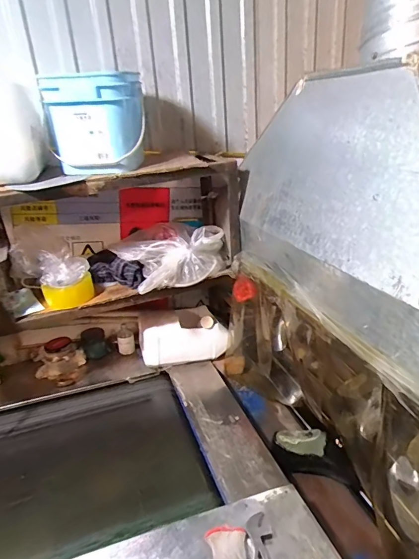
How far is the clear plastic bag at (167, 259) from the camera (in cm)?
104.8
